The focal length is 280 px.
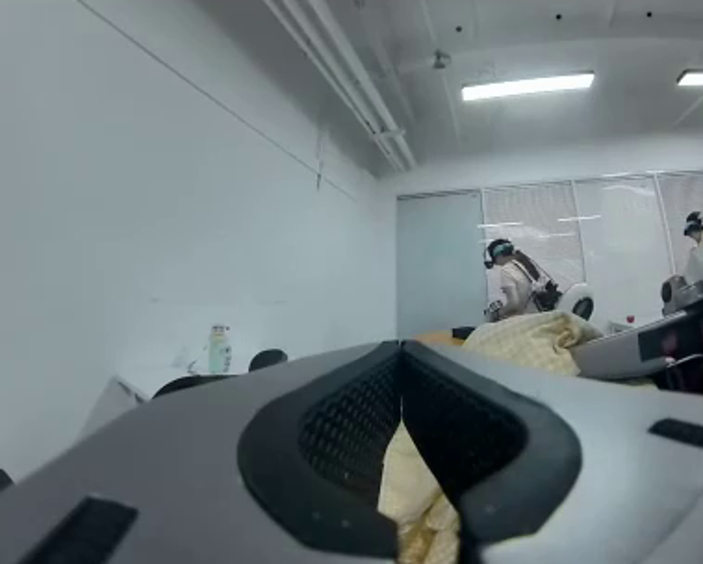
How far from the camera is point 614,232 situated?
7.616ft

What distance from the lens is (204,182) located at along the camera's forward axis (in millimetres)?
1387

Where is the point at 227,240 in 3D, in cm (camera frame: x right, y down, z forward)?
(-71.7, -21.5, 157.1)

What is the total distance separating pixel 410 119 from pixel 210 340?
3.149 m

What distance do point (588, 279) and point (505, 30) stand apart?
114.90 inches

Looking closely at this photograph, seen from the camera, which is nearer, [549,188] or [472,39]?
[472,39]

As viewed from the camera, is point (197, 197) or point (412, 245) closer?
point (197, 197)

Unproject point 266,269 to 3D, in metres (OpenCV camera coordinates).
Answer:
(-0.563, -0.068, 1.866)

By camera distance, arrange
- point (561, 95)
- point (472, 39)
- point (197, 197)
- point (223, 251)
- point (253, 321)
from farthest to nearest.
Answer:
point (561, 95) > point (472, 39) > point (253, 321) > point (223, 251) > point (197, 197)

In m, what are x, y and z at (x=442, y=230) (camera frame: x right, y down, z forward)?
(1.096, -0.594, 3.223)

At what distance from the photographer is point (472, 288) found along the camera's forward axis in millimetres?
3073

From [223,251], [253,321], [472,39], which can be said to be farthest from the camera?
[472,39]

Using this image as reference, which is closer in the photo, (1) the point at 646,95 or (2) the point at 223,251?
(2) the point at 223,251

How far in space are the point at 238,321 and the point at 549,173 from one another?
347.7 cm

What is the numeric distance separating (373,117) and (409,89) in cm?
107.1

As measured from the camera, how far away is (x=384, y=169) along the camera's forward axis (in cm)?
354.6

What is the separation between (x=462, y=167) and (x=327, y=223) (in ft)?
6.298

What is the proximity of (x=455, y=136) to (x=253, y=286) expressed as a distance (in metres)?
3.041

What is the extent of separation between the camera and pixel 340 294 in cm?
277.0

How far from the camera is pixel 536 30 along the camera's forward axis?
166.3 cm

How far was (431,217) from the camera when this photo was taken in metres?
3.284

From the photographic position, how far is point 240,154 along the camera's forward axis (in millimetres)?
1580

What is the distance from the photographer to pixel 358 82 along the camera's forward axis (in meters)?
1.894
